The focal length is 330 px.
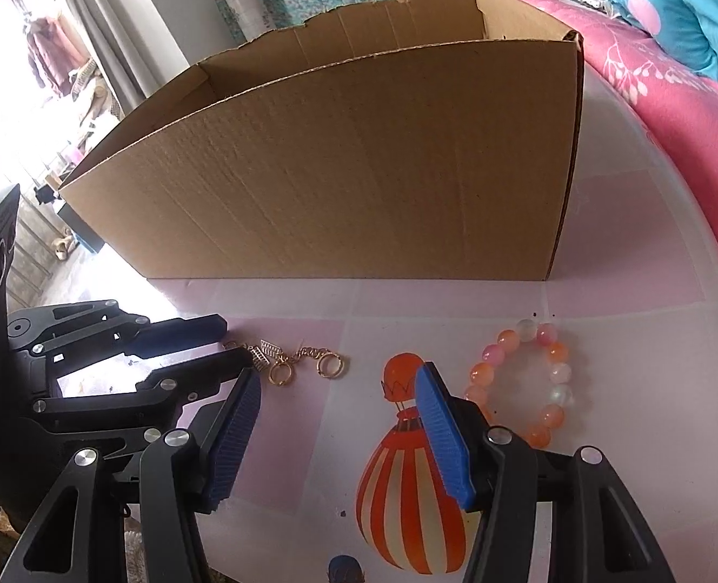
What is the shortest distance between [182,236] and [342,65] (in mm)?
139

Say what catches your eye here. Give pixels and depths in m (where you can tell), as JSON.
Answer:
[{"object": "tablecloth", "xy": [410, 475], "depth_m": 0.113}, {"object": "chain", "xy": [293, 362]}, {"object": "cardboard box", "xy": [366, 162], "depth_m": 0.106}]

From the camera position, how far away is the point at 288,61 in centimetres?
25.7

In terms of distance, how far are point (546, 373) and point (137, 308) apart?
275 millimetres

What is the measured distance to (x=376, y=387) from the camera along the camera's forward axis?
0.455 ft

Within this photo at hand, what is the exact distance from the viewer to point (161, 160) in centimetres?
11.6

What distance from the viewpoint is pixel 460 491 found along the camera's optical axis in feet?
0.222

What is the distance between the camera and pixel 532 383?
0.118 meters

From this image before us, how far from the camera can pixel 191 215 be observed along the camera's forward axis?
0.150 metres

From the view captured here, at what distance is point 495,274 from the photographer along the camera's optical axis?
0.145 metres

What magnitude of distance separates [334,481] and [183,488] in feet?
0.246

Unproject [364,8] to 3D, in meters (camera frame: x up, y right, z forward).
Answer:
(0.238, 0.010, 0.204)

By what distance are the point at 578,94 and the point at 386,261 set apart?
0.360 ft

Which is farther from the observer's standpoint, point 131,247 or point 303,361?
point 131,247

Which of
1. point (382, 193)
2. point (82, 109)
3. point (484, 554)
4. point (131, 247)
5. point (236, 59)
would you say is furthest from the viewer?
point (82, 109)

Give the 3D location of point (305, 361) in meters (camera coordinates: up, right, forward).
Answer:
(-0.033, -0.026, 0.156)

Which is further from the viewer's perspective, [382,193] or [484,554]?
[382,193]

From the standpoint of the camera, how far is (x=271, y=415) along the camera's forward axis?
0.471 ft
